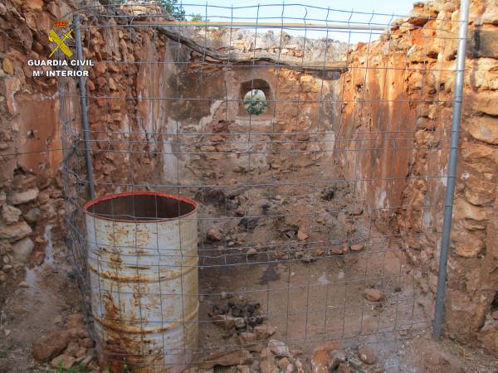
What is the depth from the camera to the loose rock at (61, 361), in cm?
239.5
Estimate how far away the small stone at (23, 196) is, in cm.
266.2
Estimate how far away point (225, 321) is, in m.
2.920
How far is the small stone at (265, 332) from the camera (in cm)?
277.1
